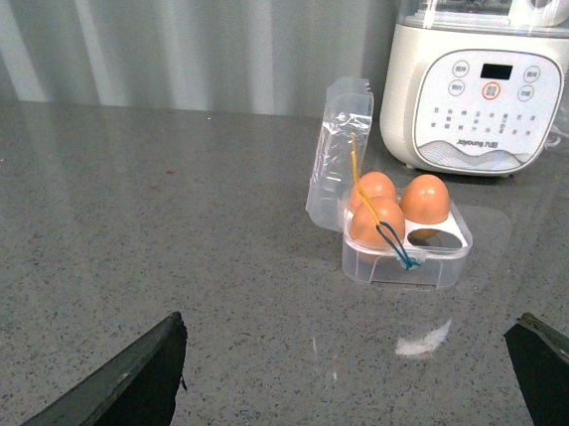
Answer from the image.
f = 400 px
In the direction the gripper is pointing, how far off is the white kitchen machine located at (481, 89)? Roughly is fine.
approximately 38 centimetres
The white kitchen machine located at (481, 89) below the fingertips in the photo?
no
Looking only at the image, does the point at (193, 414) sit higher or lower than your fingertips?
lower
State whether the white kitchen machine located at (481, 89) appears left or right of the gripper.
right
